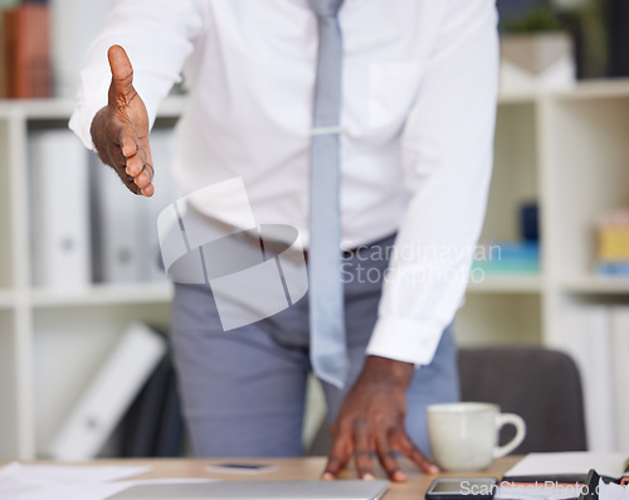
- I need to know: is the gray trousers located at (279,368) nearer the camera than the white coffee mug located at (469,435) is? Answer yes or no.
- No
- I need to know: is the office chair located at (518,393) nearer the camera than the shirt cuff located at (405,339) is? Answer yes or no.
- No
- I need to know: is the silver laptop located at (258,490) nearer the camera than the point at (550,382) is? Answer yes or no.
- Yes
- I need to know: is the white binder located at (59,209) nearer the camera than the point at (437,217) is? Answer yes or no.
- No
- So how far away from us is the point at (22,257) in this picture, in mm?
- 2983 mm
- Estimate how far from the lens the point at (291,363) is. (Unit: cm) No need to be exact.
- 205 cm
